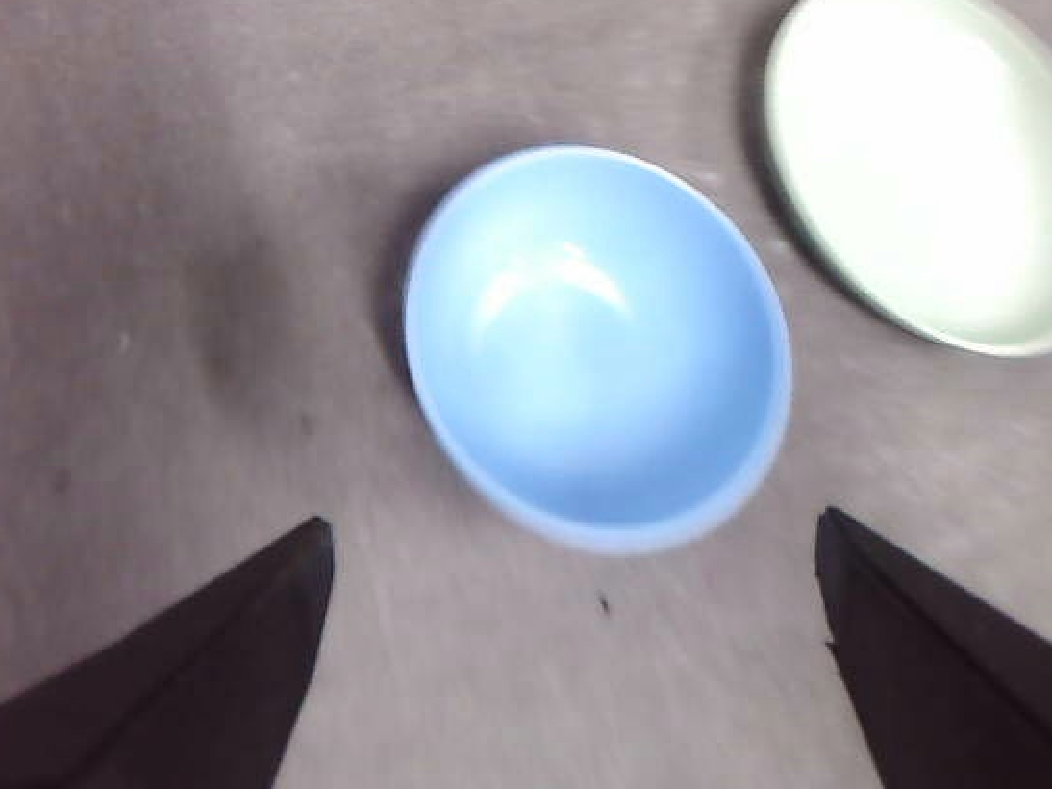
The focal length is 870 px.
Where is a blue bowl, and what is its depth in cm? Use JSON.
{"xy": [599, 345], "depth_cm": 33.7}
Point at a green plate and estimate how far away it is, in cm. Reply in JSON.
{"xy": [951, 174], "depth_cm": 44.1}
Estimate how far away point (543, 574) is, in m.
0.315
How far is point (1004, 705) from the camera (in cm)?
7.6
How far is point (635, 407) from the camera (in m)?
0.330
